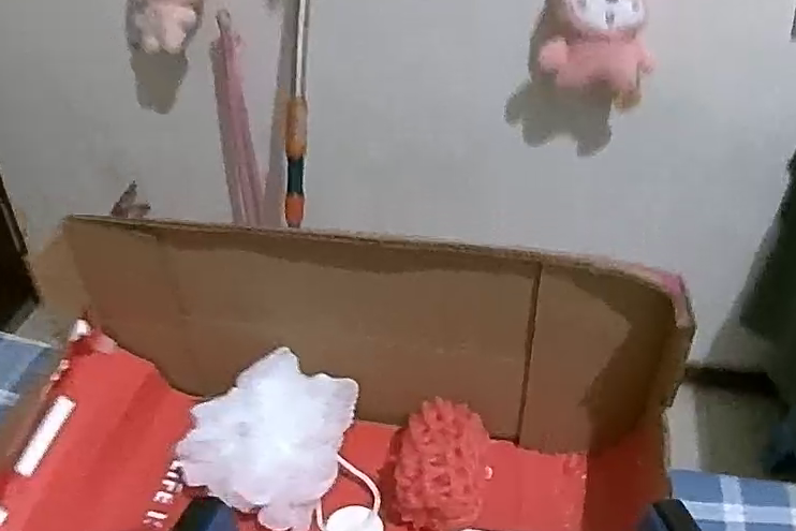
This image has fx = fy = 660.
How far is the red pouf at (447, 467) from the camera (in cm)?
34.7
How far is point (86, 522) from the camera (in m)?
0.346
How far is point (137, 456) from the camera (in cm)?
39.0
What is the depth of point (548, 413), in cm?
37.9
